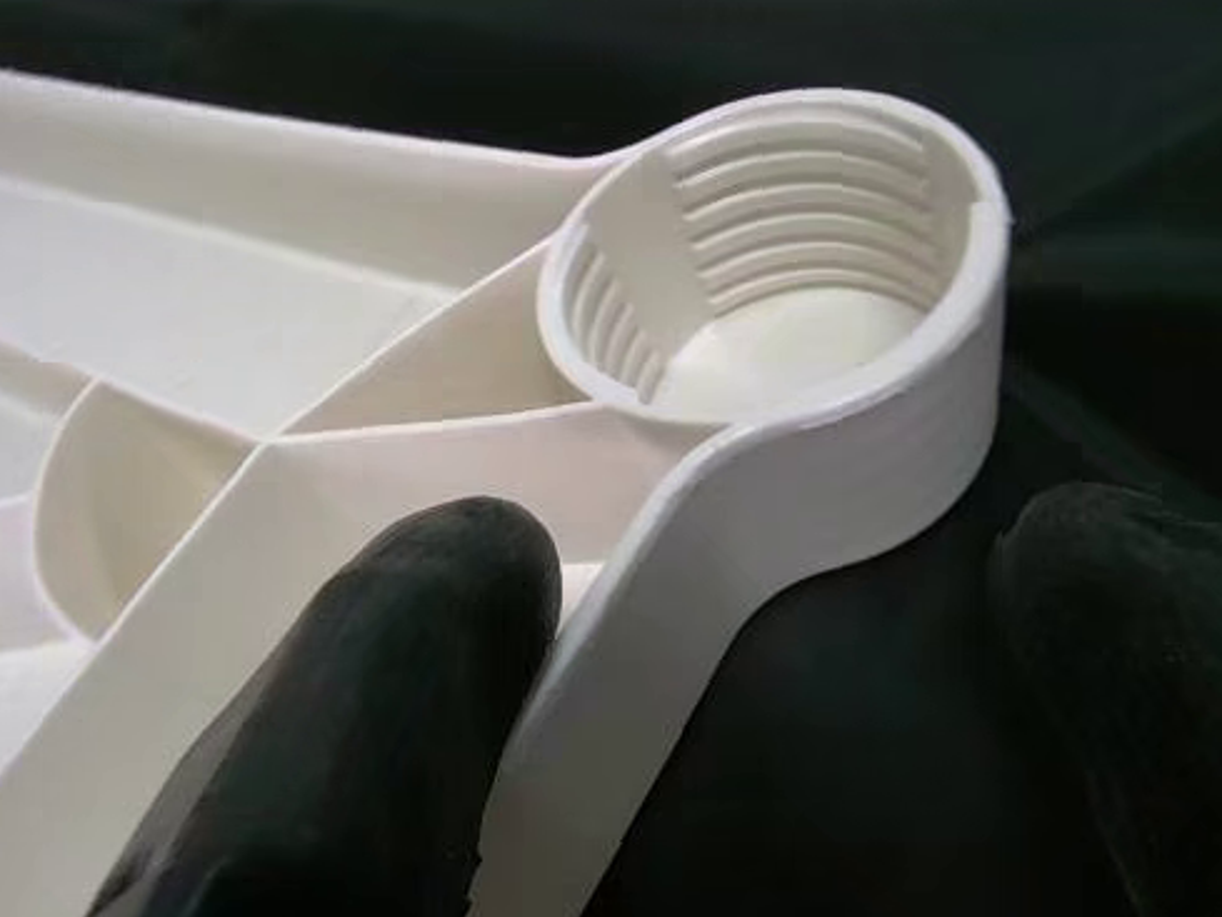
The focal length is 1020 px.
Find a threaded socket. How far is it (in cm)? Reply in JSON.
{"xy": [768, 281], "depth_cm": 14.1}
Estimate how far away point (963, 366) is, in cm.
10.5
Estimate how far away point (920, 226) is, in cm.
12.5
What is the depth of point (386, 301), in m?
0.173
